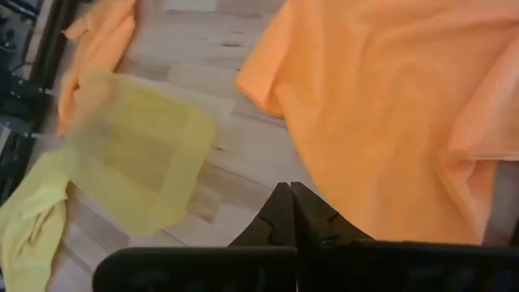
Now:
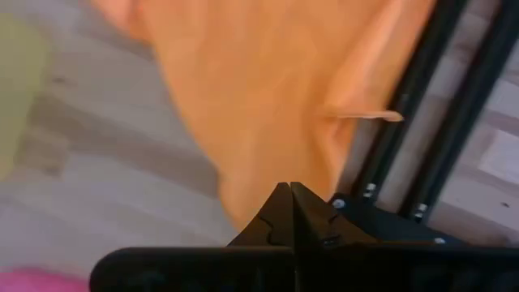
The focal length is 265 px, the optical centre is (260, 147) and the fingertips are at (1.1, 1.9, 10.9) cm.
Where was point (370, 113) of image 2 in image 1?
[513, 154]
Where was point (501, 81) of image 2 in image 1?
out of view
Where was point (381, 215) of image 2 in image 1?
out of view
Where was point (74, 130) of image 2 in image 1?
[225, 186]
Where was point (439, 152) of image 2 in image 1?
out of view
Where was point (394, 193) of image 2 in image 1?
out of view
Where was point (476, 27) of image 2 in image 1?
out of view
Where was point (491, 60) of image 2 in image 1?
out of view
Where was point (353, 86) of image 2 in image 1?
[482, 125]
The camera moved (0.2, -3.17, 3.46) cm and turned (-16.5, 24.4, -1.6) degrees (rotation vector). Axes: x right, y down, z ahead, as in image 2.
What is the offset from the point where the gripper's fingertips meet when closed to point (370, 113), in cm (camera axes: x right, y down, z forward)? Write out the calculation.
Same point in image 1: (513, 154)
Lens distortion: small
Corrected for the turn = (513, 154) rotated by (16.5, -24.4, 1.6) degrees = (357, 87)
Disparity in y = 87 - 113 = -26 px
Pixels from centre = 87 - 147 = -60 px
Depth = (focal length * move down - pixels from centre * move ahead) / disparity = (265 * (-3.17) - (-60) * 3.46) / (-26) = (-840.05 - (-207.6)) / (-26) = -632.45 / (-26) = 24.3 cm
Right of the camera = (x - centre x) * depth / focal length = (370 - 260) * 24.3 / 265 = 10.1 cm
Down from the camera = (y - centre y) * depth / focal length = (113 - 147) * 24.3 / 265 = -3.1 cm
Offset = (right, down, depth) - fingertips = (10.1, -3.1, 24.3) - (1.1, 1.9, 10.9) = (9.0, -5.0, 13.4) cm
Between the fingers? no
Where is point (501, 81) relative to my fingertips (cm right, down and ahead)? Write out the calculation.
Same point in image 1: out of view, so can't triangulate
Depth: about 24.7 cm
Right of the camera: about 22.8 cm
Down from the camera: about -6.3 cm
Offset = (right, down, depth) - fingertips = (22.8, -6.3, 24.7) - (1.1, 1.9, 10.9) = (21.7, -8.2, 13.8) cm
Between the fingers? no
